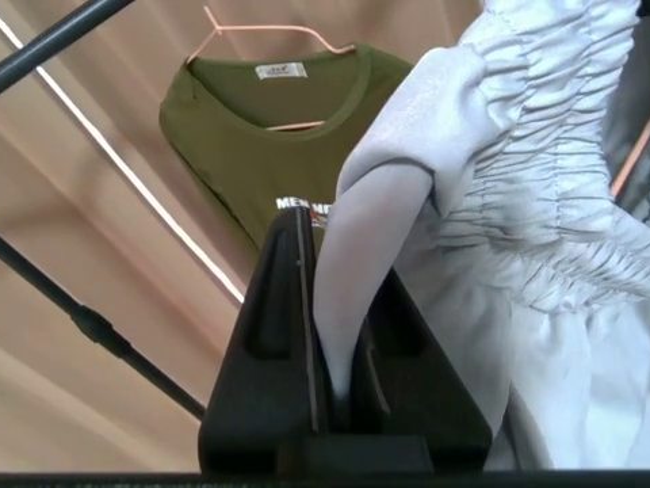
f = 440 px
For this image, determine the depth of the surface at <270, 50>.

about 64.1cm

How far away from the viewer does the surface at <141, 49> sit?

about 57.1cm

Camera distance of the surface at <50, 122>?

about 56.6cm

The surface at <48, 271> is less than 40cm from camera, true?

nope

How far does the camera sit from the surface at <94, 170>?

about 62.6cm

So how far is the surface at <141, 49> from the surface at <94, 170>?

about 19.0cm

